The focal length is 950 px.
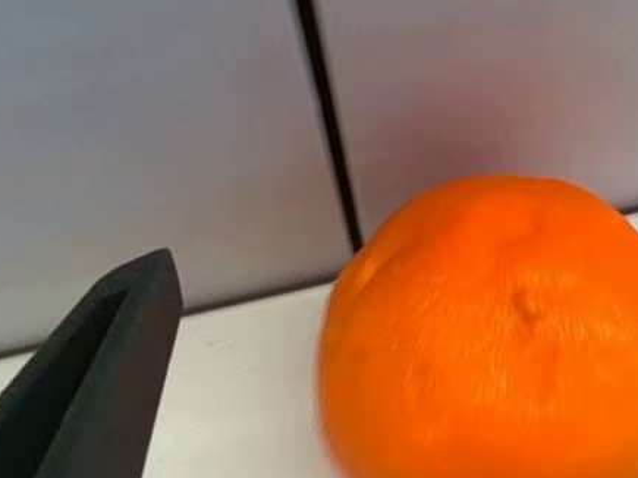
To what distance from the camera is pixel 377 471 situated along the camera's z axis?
0.169 metres

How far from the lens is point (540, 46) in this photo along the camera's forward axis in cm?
17.2

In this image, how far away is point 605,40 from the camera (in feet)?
0.568

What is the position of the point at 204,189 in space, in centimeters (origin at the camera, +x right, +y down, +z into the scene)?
(-2.2, -0.9, 19.6)

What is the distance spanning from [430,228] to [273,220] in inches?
1.96

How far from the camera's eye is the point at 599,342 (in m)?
0.161

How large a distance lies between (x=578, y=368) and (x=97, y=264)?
0.110 meters

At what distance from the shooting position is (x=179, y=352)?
24.3 cm

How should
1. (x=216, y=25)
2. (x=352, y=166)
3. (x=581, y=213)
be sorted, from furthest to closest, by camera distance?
(x=352, y=166) → (x=581, y=213) → (x=216, y=25)

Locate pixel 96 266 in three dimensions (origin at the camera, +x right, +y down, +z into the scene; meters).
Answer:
(-0.048, 0.006, 0.216)

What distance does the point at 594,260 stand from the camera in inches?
6.54

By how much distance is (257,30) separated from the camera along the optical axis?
0.507 ft

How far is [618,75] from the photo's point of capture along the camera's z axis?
0.186 meters

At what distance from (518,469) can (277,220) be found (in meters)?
0.082

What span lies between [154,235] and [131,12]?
0.233ft

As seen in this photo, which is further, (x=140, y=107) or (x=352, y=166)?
(x=352, y=166)

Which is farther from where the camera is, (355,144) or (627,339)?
(355,144)

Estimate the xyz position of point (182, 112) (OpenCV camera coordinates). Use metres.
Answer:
(-0.023, -0.021, 0.171)

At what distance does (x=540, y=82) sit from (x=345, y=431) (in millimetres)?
77

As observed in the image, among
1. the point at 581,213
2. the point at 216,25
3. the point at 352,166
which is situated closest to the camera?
the point at 216,25

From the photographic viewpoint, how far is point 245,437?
232 mm

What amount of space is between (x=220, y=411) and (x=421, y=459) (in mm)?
83

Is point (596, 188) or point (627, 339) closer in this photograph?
point (627, 339)
